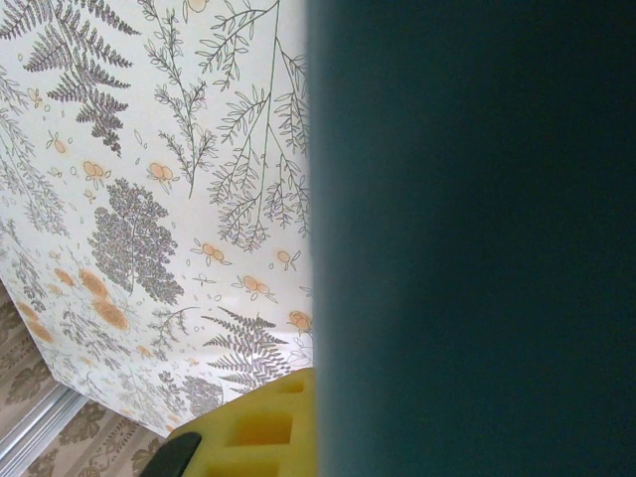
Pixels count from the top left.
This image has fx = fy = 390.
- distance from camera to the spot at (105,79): 211 mm.
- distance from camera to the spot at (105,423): 628 mm.
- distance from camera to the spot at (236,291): 284 mm.
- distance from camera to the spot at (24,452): 567 mm.
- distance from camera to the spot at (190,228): 260 mm.
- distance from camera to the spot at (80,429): 615 mm.
